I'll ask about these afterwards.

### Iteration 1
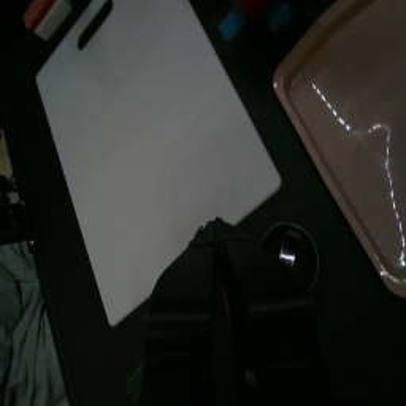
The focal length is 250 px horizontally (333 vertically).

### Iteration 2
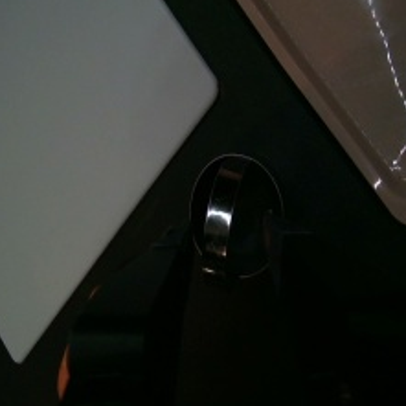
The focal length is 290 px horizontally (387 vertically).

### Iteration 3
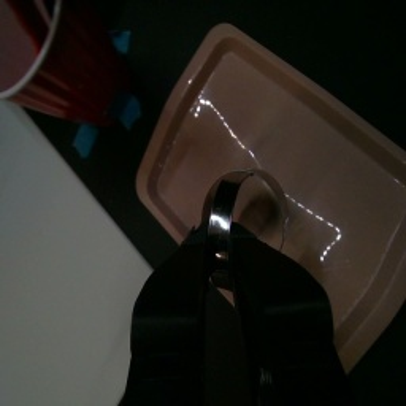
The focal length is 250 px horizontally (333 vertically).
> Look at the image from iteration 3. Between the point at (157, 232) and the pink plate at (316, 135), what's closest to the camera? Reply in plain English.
the pink plate at (316, 135)
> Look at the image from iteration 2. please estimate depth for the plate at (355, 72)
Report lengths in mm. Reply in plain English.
Somewhere near 171mm.
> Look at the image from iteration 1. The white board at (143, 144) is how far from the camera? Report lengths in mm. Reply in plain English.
Roughly 366mm.
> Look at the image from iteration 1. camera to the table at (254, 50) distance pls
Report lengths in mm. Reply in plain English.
Around 315mm.
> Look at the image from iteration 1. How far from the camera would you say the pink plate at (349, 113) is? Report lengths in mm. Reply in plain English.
Estimated at 266mm.
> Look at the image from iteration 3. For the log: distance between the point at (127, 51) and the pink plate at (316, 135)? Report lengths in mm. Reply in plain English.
Around 213mm, point to point.
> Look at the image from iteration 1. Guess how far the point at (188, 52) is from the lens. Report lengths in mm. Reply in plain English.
It's about 351mm away.
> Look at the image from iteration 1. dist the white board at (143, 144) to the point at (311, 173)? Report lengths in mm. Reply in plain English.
230mm or so.
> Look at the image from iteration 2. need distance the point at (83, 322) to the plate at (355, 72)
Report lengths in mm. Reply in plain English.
Looks like 177mm.
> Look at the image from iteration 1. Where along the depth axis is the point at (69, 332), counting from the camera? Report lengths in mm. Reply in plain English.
394mm, roughly.
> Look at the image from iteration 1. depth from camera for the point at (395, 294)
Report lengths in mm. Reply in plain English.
The point at (395, 294) sits about 233mm away.
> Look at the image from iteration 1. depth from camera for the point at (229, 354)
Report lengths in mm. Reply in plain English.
It's roughly 293mm from the lens.
